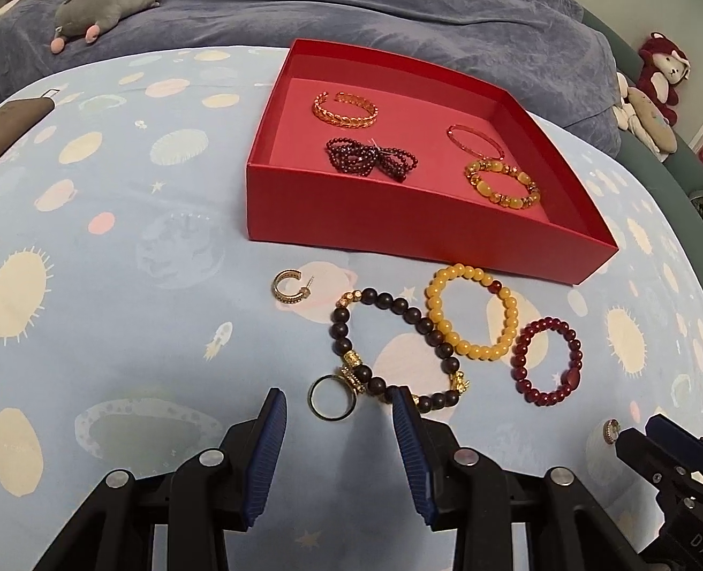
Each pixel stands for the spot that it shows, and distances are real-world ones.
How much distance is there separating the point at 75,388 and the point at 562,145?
0.597 metres

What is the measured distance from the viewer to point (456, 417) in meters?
0.144

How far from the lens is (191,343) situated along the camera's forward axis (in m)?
0.138

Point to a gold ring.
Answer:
(332, 398)

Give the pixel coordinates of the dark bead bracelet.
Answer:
(394,344)

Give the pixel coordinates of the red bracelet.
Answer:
(546, 360)

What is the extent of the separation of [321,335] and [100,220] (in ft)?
0.519

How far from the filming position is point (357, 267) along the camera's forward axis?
0.178 m

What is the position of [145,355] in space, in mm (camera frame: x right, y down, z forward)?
(-96, 31, 129)

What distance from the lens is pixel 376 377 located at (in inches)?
5.59

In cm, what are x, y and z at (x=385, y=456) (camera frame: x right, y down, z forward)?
(1.5, 7.3, 12.7)

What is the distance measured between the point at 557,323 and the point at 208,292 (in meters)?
0.214

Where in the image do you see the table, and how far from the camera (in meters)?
[123,294], 0.141 meters

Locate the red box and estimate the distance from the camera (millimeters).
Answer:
[423,235], 170 millimeters

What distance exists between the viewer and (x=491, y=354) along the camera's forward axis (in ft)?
0.541

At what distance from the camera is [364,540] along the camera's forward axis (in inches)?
4.15

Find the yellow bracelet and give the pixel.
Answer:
[471, 310]

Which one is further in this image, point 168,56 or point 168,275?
point 168,56

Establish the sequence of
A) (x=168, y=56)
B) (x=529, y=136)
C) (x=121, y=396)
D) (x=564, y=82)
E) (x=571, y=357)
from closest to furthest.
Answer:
(x=121, y=396) → (x=571, y=357) → (x=529, y=136) → (x=168, y=56) → (x=564, y=82)

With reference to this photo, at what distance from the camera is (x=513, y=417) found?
15.1cm

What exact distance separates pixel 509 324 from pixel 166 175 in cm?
24.1

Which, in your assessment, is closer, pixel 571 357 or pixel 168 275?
pixel 168 275

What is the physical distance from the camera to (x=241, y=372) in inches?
5.36
